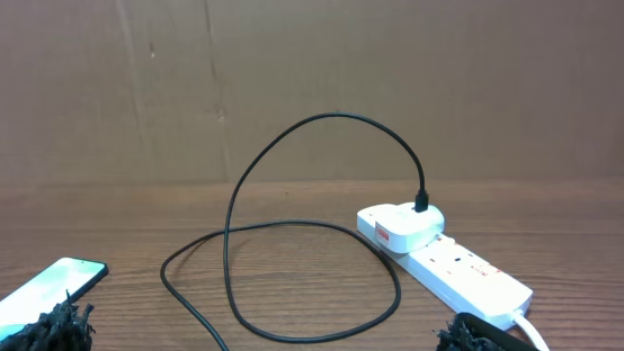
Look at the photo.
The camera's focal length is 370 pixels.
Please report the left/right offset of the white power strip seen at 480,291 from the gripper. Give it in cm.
18.3 centimeters to the right
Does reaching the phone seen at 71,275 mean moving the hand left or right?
Left
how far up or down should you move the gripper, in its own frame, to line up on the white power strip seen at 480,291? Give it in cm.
14.0 centimeters down
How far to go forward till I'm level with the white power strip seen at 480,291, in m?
0.187 meters
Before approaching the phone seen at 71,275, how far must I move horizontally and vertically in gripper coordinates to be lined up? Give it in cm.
23.4 centimeters to the left and 18.5 centimeters down
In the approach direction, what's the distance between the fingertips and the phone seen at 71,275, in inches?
10.6 inches
